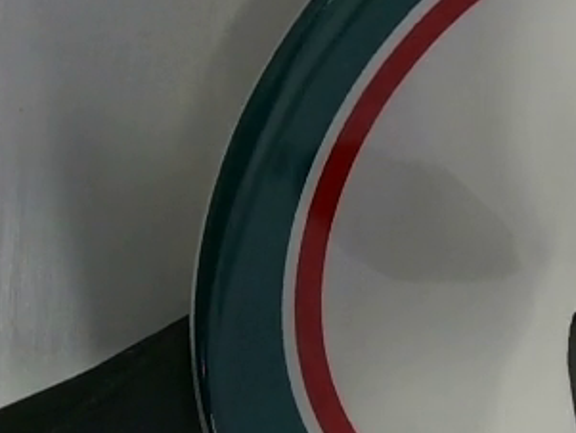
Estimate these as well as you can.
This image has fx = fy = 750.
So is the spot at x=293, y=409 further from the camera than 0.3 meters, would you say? No
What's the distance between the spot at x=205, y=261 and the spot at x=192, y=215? 0.019 meters
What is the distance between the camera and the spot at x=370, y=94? 0.129 meters
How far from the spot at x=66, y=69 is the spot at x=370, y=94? 0.052 meters
